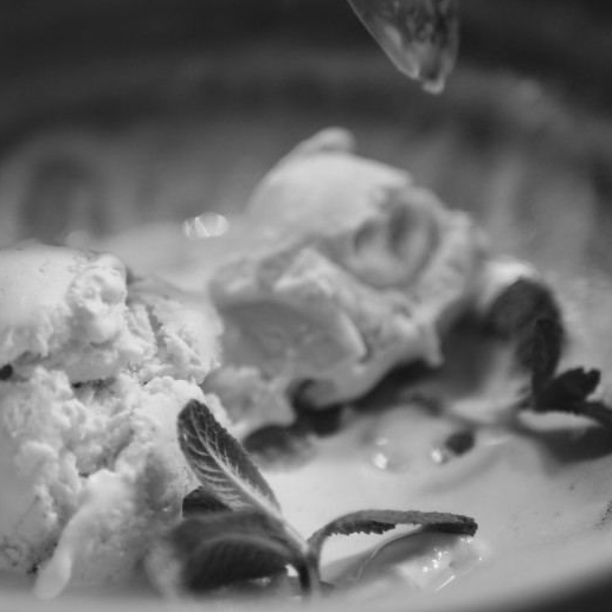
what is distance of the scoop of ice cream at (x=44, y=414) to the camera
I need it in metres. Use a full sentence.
The scoop of ice cream at (x=44, y=414) is at a depth of 0.247 metres.
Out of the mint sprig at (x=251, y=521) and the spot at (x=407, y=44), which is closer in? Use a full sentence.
Weighing the mint sprig at (x=251, y=521) against the spot at (x=407, y=44) for camera distance, the nearer is the mint sprig at (x=251, y=521).
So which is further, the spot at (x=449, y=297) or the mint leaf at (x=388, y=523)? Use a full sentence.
Between the spot at (x=449, y=297) and the mint leaf at (x=388, y=523), the object deeper in the scene is the spot at (x=449, y=297).
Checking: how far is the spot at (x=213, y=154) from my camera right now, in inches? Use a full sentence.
The spot at (x=213, y=154) lies at roughly 14.2 inches from the camera.
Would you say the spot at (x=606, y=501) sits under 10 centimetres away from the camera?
No
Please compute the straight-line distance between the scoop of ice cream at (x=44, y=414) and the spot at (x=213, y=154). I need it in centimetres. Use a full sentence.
The Euclidean distance from the scoop of ice cream at (x=44, y=414) to the spot at (x=213, y=154) measures 12.7 centimetres.
